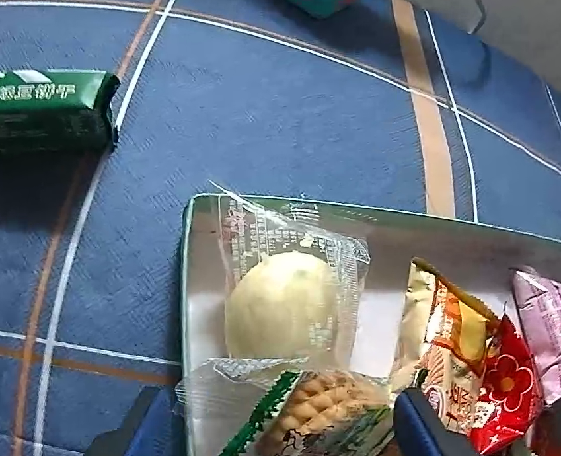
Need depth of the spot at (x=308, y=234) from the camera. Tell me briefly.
The camera is 16.0 centimetres from the spot at (x=308, y=234).
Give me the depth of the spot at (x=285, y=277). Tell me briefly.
It's roughly 14.9 centimetres from the lens.
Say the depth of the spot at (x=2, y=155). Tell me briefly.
17.5 centimetres, roughly.
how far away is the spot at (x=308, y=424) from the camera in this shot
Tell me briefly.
Approximately 11.9 centimetres.
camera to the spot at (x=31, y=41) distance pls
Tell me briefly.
The depth is 20.9 centimetres.
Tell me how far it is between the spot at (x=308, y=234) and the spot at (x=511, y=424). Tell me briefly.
They're about 13.6 centimetres apart.
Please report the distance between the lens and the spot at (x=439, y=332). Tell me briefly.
Approximately 17.0 centimetres.
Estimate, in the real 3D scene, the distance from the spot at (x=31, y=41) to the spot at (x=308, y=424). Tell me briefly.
Approximately 27.0 centimetres.
